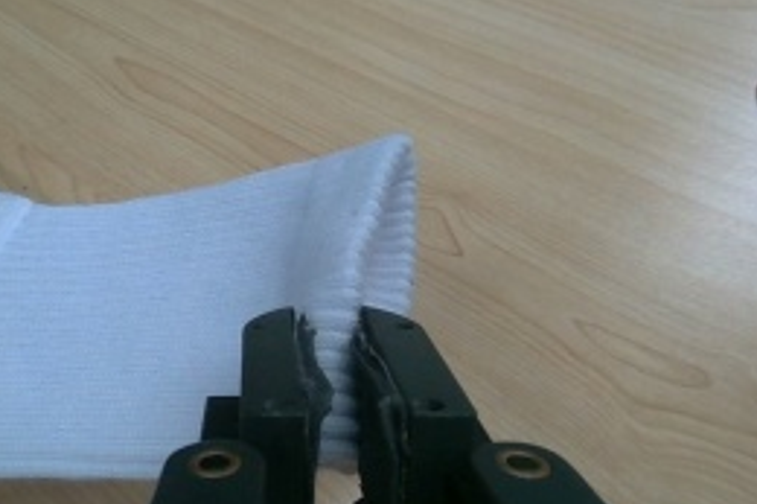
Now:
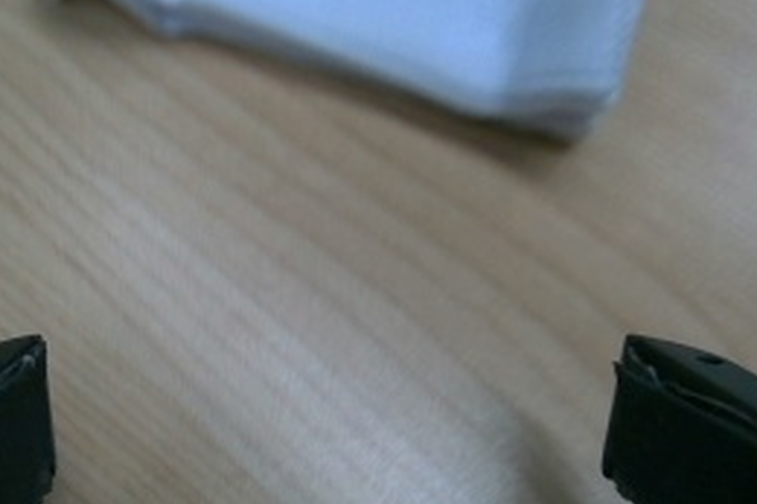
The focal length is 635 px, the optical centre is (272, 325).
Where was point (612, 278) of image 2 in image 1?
out of view
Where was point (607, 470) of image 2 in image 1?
on the gripper
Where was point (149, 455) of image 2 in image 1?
out of view
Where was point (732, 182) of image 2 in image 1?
out of view
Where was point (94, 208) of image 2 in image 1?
out of view
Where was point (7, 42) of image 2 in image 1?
out of view
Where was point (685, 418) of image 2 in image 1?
on the gripper
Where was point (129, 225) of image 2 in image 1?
out of view
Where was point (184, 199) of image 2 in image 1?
out of view
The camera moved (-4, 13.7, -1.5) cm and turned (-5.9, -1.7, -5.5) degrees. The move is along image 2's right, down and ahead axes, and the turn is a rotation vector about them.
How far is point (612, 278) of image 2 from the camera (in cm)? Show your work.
Same point in image 1: out of view, so can't triangulate
Estimated depth ≈ 12.9 cm
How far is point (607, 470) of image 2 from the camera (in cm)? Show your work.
Same point in image 1: it moves with the camera, so can't triangulate
Estimated depth ≈ 9.6 cm
